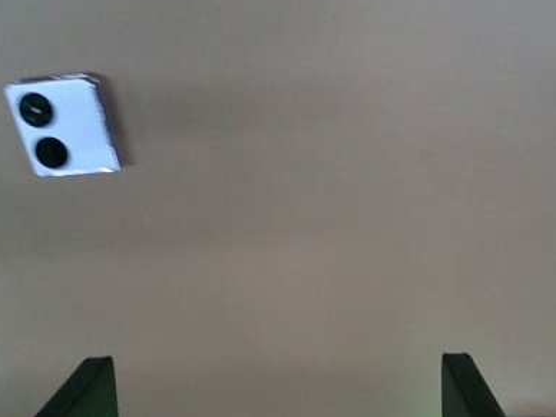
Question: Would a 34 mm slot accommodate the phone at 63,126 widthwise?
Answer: no

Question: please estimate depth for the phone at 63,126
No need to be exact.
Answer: 18 in

